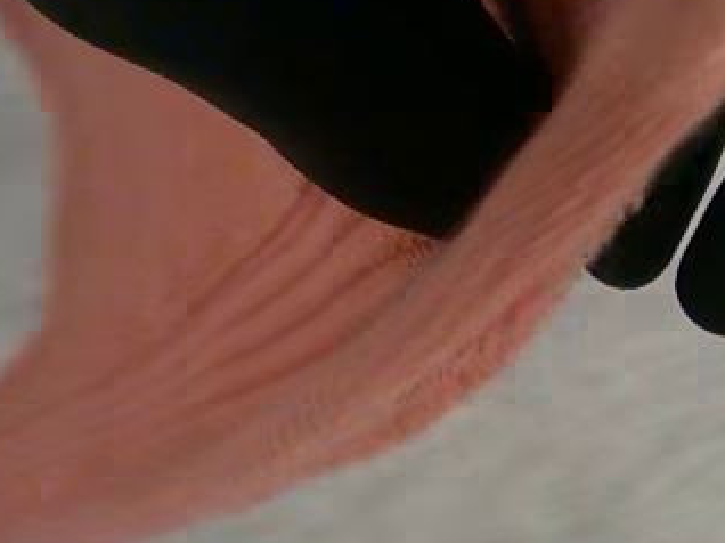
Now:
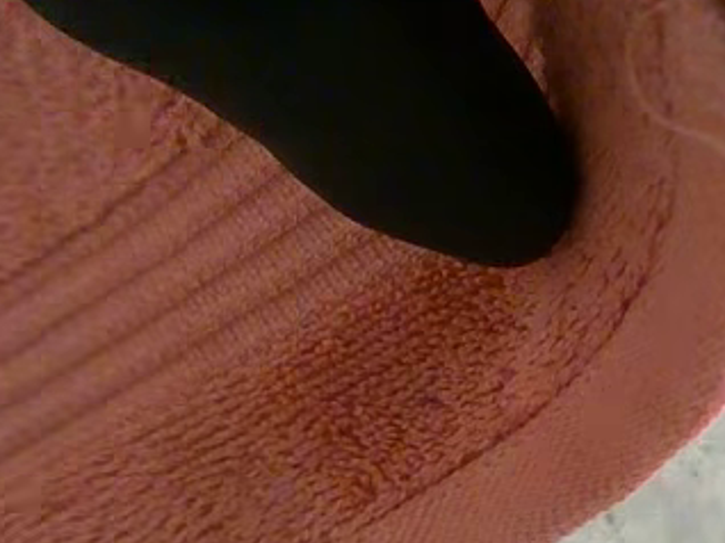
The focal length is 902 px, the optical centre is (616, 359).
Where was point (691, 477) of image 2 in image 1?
out of view
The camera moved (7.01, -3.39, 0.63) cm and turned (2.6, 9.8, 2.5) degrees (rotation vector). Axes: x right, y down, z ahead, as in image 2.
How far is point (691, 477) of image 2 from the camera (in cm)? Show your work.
Same point in image 1: out of view, so can't triangulate
Estimated depth ~ 61.7 cm
